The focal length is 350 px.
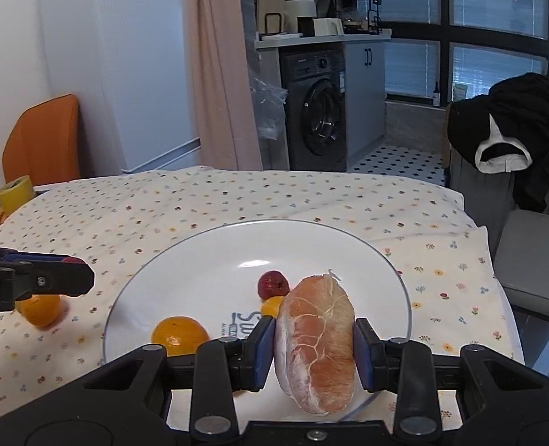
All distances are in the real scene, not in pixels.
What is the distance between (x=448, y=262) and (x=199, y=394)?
0.271 m

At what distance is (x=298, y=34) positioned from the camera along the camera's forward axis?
1.608 meters

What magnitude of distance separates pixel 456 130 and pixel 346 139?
49.15 inches

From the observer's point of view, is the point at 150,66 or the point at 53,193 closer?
the point at 53,193

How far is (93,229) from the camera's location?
41.5cm

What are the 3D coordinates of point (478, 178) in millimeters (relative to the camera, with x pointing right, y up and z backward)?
(635, 149, -963)

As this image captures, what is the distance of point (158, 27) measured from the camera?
3.261 ft

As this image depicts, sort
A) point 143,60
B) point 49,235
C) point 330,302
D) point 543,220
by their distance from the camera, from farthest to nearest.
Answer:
point 143,60 > point 543,220 > point 49,235 > point 330,302

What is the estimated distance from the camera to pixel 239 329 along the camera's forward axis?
248mm

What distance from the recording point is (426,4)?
81.30 inches

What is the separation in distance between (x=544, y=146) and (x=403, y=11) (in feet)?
6.686

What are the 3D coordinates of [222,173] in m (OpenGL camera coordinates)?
(-0.079, 0.074, -0.520)

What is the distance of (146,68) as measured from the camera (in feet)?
3.328

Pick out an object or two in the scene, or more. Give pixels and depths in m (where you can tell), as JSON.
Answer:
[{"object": "peeled pomelo segment", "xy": [316, 343], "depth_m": 0.117}, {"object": "orange chair", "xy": [40, 139], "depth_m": 1.068}, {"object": "small red fruit", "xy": [273, 283], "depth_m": 0.256}, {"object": "yellow tape roll", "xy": [15, 194]}]

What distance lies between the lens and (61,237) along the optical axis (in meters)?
0.421

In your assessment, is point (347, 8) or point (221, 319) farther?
point (347, 8)

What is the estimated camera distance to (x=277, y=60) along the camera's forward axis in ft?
4.887

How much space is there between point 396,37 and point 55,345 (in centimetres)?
281.7
